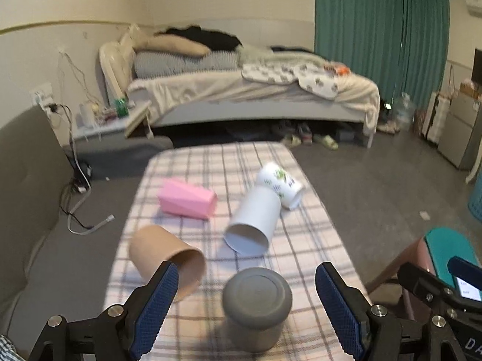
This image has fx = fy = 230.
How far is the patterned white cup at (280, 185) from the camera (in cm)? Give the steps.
Actual span ≈ 9.9 cm
Edges: (260, 169), (300, 201)
Span in pixels = √((300 − 260)² + (201 − 169)²) = 51 px
Distance from the camera = focal length × actual span ÷ span in pixels = 230 × 9.9 ÷ 51 = 44.6 cm
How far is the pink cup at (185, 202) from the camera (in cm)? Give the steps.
Actual span ≈ 6.1 cm
Edges: (183, 216), (190, 183)
Span in pixels = √((190 − 183)² + (216 − 183)²) = 34 px
Distance from the camera = focal length × actual span ÷ span in pixels = 230 × 6.1 ÷ 34 = 41.3 cm
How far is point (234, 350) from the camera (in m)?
0.241
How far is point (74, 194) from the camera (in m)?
0.811
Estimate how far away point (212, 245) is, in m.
0.376
